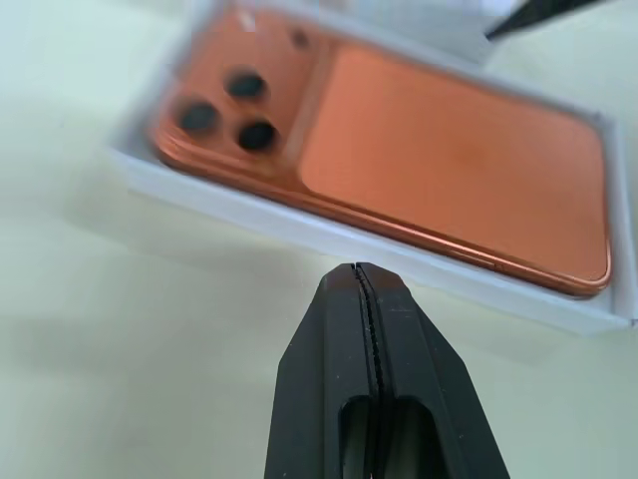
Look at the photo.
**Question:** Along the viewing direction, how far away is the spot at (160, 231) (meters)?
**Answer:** roughly 0.130 meters

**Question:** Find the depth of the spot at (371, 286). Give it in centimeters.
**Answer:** roughly 7.9 centimeters

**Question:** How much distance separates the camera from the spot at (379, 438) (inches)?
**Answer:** roughly 2.4 inches

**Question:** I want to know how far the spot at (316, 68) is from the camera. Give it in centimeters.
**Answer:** roughly 14.4 centimeters

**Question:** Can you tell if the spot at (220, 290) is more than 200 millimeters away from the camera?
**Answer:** no

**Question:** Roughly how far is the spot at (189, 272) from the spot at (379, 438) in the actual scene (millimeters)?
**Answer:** roughly 85 millimeters

